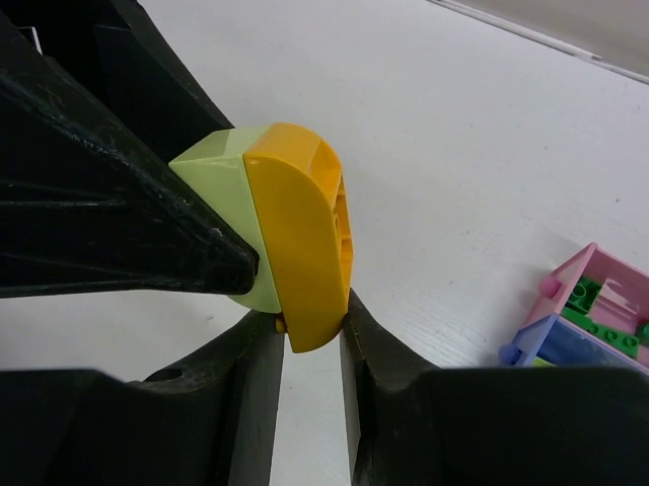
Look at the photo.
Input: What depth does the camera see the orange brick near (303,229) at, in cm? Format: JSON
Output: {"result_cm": 10.7}
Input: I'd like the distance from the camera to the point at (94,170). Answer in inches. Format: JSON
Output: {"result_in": 3.4}
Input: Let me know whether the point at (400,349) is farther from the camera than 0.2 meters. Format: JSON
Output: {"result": false}
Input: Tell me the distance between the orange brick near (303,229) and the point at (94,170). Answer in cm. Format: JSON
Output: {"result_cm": 5.1}
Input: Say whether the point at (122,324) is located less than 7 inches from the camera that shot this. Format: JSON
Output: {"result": false}
